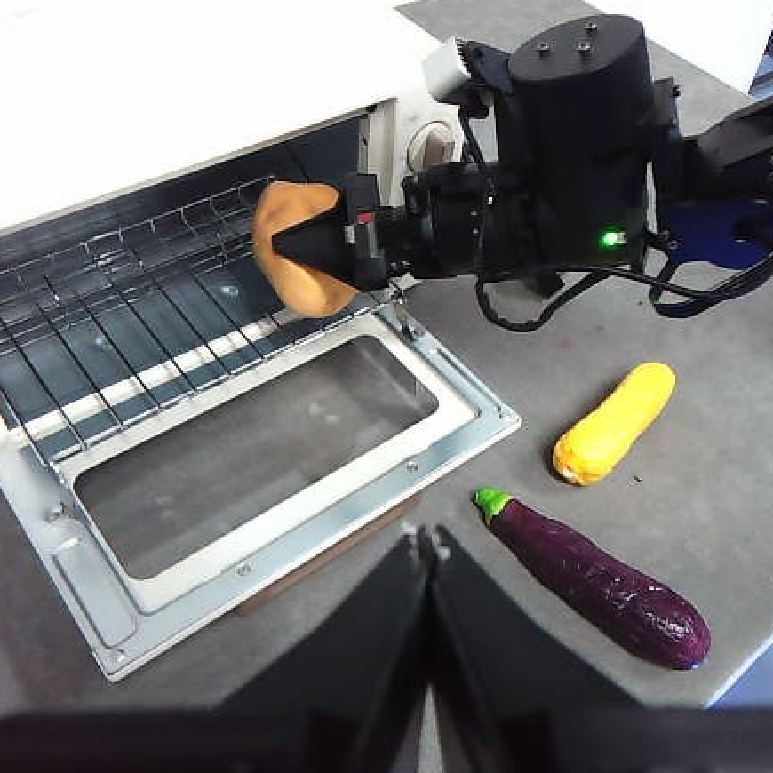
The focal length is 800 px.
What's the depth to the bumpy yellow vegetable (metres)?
0.535
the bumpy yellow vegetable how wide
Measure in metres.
0.032
